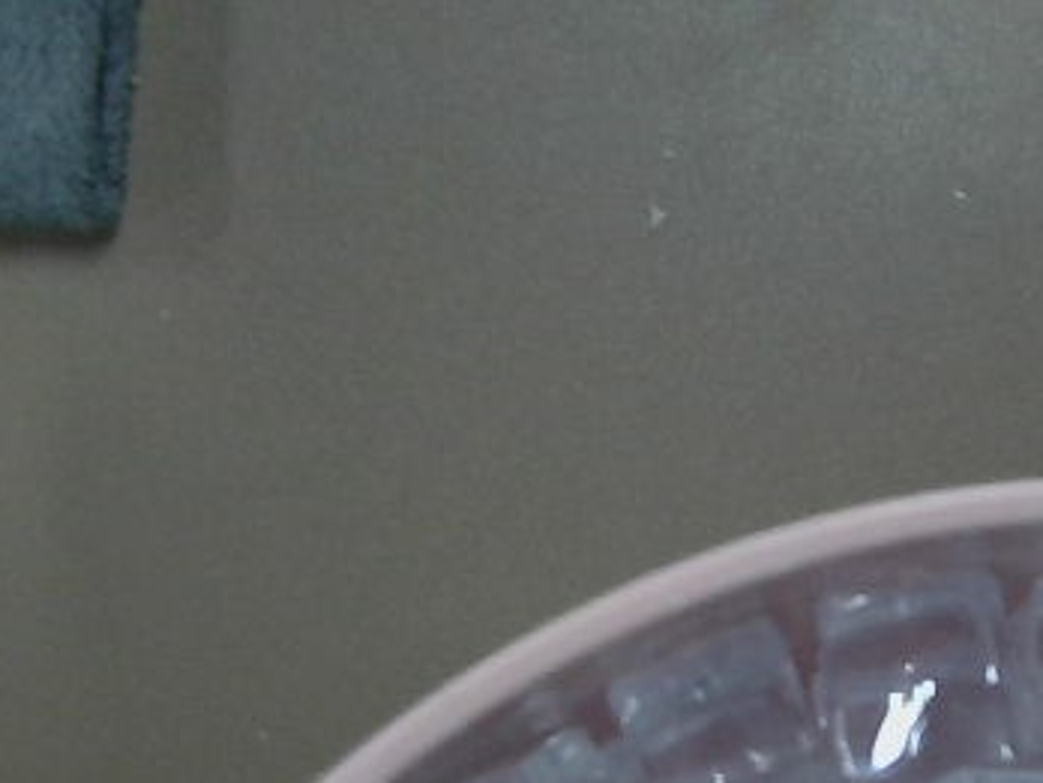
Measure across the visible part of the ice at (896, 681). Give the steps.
Physical size ≈ 2.0 cm
Endpoints: (815, 694), (996, 666)
Size in the image = √((996 − 815)² + (694 − 666)²) = 183 px
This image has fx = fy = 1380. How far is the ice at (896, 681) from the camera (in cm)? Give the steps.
Distance from the camera = focal length × physical size / size in the image = 1380 × 2.0 / 183 = 15.1 cm
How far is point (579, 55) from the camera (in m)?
0.21
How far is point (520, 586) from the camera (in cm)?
20.9
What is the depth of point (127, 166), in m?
0.20
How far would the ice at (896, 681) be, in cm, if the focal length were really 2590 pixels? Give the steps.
Distance from the camera = focal length × physical size / size in the image = 2590 × 2.0 / 183 = 28.3 cm
